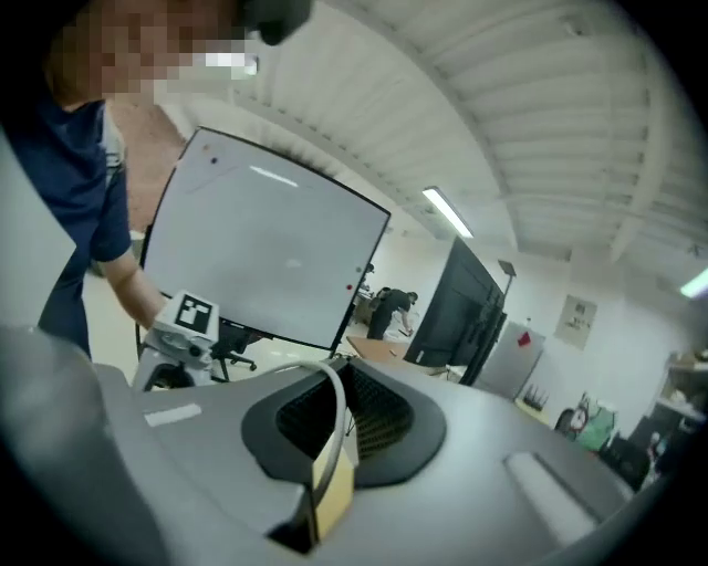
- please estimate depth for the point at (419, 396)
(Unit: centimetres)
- About 6.1 centimetres
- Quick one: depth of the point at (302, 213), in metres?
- About 0.780 metres
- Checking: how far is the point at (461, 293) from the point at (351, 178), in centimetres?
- About 288.6 centimetres
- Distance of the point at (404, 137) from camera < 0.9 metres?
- No
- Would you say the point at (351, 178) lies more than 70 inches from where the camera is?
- Yes
